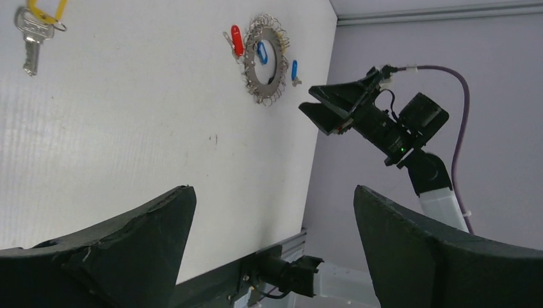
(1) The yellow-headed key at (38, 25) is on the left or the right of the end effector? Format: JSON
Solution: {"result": "left"}
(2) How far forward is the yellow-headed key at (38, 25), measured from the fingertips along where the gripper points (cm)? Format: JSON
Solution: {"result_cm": 15.5}
